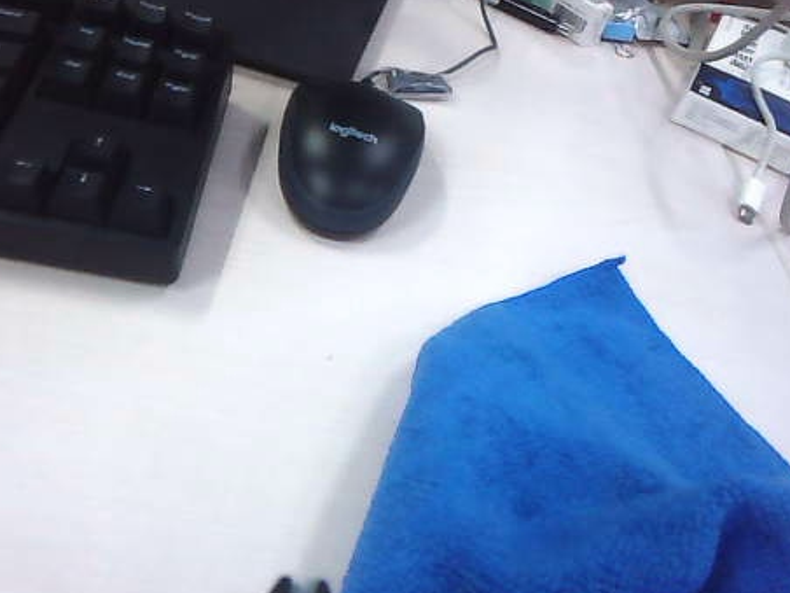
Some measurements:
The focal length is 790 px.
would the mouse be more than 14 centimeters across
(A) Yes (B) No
B

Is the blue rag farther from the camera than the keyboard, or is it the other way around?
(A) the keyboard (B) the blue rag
A

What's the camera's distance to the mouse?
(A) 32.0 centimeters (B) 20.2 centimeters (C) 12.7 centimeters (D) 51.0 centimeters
A

